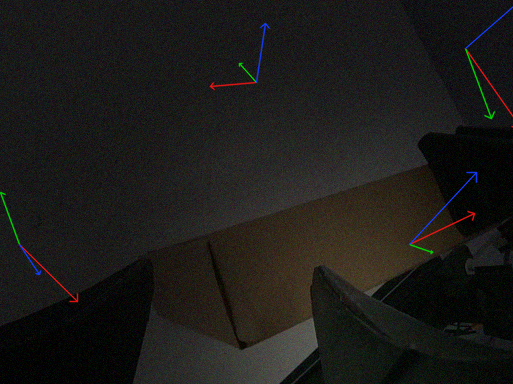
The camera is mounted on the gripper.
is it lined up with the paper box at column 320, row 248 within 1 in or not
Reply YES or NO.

NO

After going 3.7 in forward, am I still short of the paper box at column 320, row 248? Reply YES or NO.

NO

